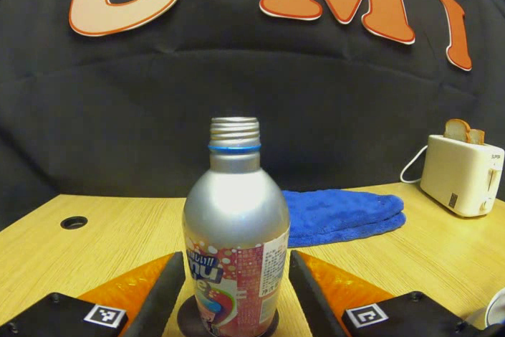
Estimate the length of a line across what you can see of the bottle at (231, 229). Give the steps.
True size: about 5.0 cm
Edge pixels: (183, 229), (289, 229)
Size in the image = 289 - 183 = 106 px
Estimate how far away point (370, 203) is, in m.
0.325
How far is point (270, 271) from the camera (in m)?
0.103
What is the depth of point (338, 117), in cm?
39.5
